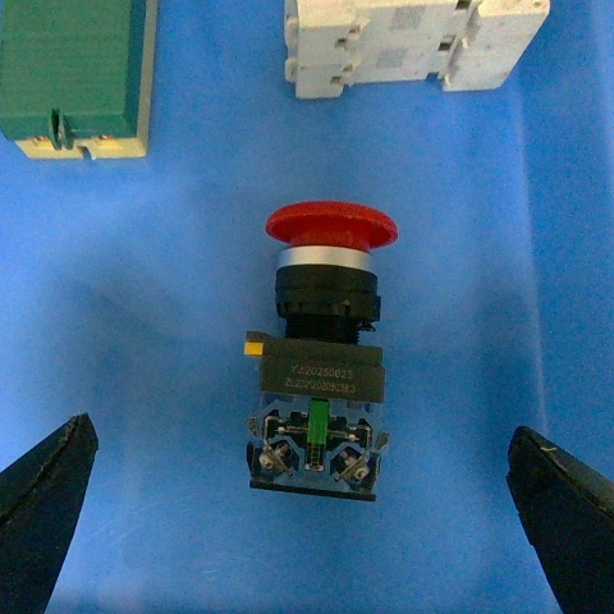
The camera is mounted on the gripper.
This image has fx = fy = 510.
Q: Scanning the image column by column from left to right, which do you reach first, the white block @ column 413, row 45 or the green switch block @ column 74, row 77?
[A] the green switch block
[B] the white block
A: [A]
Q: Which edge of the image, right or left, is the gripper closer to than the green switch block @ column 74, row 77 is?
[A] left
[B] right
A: [B]
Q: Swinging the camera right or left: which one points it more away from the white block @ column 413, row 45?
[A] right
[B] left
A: [B]
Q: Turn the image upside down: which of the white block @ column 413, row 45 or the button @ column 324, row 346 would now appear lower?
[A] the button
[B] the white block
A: [B]
